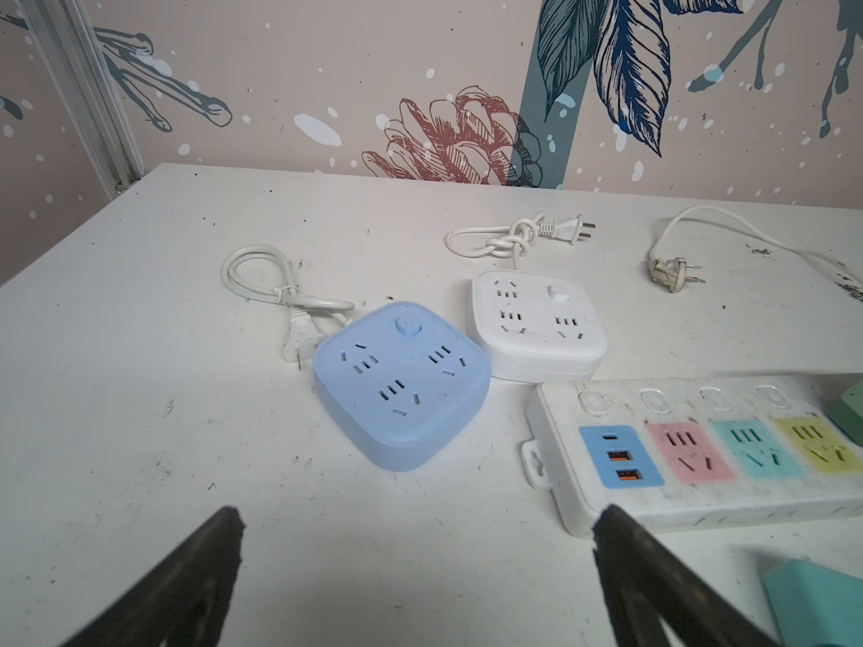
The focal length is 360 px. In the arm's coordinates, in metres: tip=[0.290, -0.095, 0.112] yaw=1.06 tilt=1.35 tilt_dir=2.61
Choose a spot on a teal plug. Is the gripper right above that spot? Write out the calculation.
Teal plug: at (830, 607)
Where the gripper would land: (393, 634)
Gap right in the picture ~ 0.187 m
Gap up in the picture ~ 0.004 m
Picture right, in the arm's axes = (cos(yaw), sin(yaw)) = (cos(1.06), sin(1.06)) = (0.489, 0.872)
Picture up, in the arm's axes = (-sin(yaw), cos(yaw)) = (-0.872, 0.489)
Move = gap right * picture right + gap up * picture up = 0.187 * (0.489, 0.872) + 0.004 * (-0.872, 0.489) = (0.088, 0.165) m
Goal = tip + move = (0.290, -0.095) + (0.088, 0.165) = (0.378, 0.070) m
Distance to move = sqrt(0.088**2 + 0.165**2) = 0.187 m
Lined up (within 0.02 m)? 0.187 >= 0.02, so no
